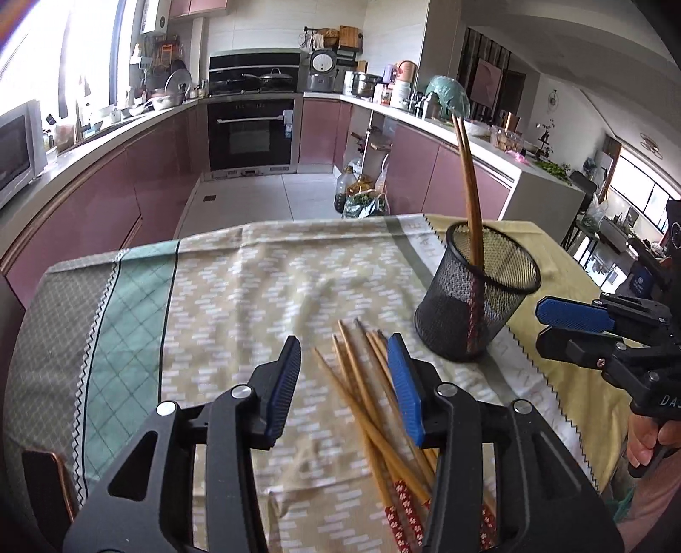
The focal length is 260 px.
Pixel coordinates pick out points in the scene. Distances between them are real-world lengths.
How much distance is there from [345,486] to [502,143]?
1.155m

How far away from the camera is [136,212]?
809mm

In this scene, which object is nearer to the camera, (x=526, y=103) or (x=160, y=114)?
(x=160, y=114)

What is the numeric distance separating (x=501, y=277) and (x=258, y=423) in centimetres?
23.9

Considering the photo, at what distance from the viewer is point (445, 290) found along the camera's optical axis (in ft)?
0.649

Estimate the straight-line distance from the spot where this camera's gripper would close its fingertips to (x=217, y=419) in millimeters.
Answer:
78

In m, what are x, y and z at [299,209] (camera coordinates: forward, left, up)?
(1.850, 0.321, 0.477)

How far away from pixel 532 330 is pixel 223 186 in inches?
93.19

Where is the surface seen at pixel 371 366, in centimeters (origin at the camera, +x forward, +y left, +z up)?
(20.6, -2.3, -7.5)

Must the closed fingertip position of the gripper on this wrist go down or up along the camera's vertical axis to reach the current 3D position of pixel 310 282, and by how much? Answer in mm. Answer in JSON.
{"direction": "up", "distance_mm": 28}

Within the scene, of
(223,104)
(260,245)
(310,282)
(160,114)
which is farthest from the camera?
(223,104)

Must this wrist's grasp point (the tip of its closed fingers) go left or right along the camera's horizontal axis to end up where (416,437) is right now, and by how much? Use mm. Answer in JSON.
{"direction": "right", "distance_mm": 22}

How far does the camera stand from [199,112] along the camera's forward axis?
1636 mm

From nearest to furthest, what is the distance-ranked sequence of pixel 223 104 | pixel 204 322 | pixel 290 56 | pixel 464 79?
pixel 204 322
pixel 223 104
pixel 290 56
pixel 464 79

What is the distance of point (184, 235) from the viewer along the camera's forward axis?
1474 mm

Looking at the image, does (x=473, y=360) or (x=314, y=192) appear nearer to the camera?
(x=473, y=360)

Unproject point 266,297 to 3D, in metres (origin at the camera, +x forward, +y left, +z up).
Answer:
(0.246, 0.075, -0.022)

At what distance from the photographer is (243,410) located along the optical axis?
71 mm

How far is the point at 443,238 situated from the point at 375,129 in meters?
1.527

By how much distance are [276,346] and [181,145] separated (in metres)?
1.848

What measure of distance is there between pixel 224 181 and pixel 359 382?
2411mm

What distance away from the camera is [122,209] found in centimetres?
68.1

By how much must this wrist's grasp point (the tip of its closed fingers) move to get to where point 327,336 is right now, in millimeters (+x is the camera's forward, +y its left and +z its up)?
(93, 14, -18)

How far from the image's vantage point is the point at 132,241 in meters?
0.764

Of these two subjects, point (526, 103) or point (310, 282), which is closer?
point (310, 282)

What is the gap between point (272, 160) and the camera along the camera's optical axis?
219.9cm

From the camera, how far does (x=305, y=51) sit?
188.8 cm
